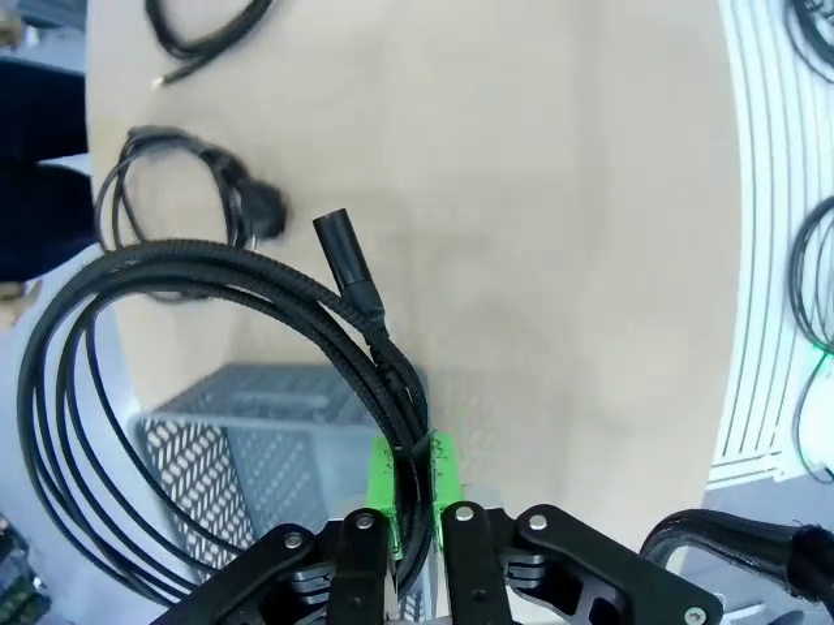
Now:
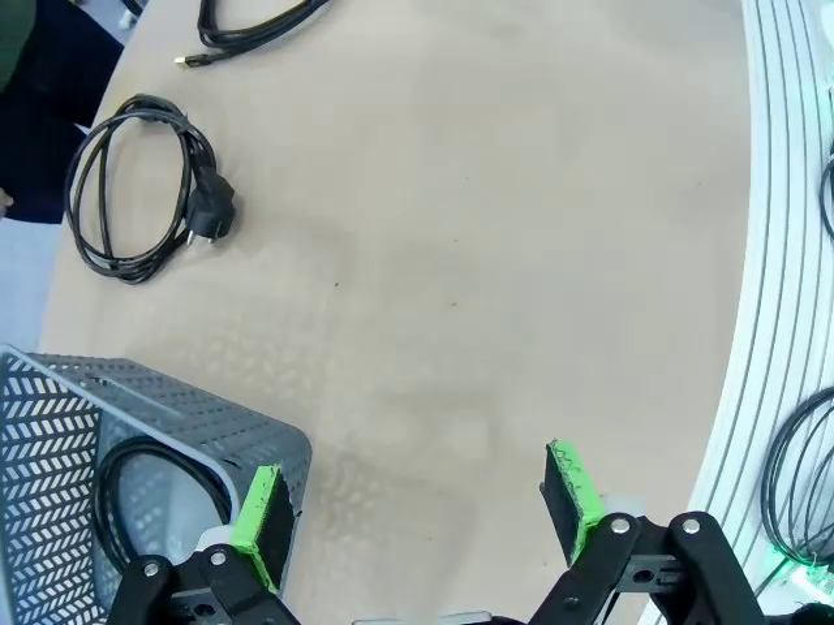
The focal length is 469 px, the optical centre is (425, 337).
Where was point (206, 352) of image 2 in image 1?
hidden
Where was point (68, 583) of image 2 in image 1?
hidden
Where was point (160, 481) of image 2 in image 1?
[302, 452]
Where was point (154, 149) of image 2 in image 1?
[173, 176]
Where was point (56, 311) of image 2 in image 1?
[138, 354]
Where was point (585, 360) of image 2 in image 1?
[625, 233]
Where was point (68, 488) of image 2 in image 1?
[218, 499]
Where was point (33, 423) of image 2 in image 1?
[179, 461]
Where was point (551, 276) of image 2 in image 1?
[578, 173]
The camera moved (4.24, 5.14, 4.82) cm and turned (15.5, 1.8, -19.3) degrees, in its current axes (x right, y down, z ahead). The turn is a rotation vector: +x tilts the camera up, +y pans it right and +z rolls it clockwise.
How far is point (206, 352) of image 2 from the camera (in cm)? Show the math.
In image 1: hidden, so can't triangulate
Depth ≈ 33.9 cm
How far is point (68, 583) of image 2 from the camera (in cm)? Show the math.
In image 1: hidden, so can't triangulate
Depth ≈ 31.6 cm
